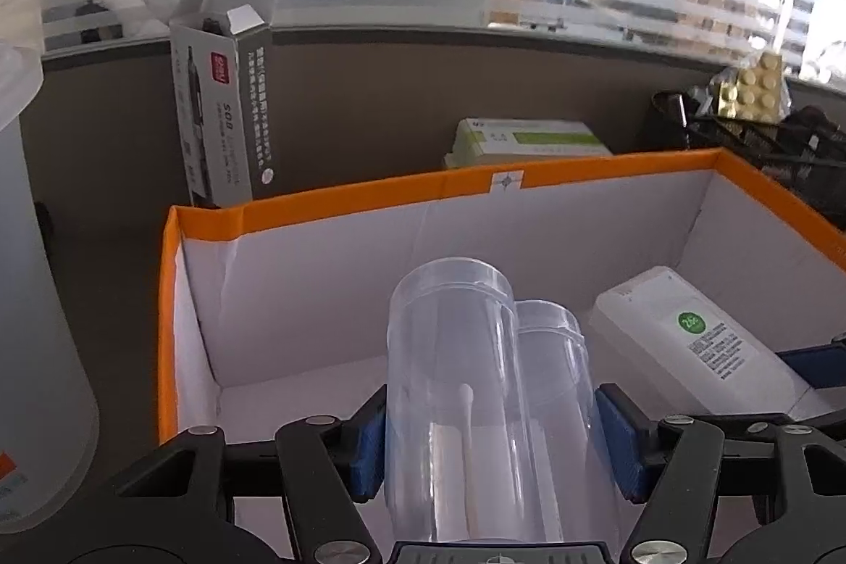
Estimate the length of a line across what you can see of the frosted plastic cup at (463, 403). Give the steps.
Real span ≈ 2.9 cm
Endpoints: (388, 413), (522, 396)
Apparent span = √((522 − 388)² + (413 − 396)²) = 135 px
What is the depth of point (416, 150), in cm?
36.9
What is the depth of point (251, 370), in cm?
24.3
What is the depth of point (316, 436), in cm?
9.1
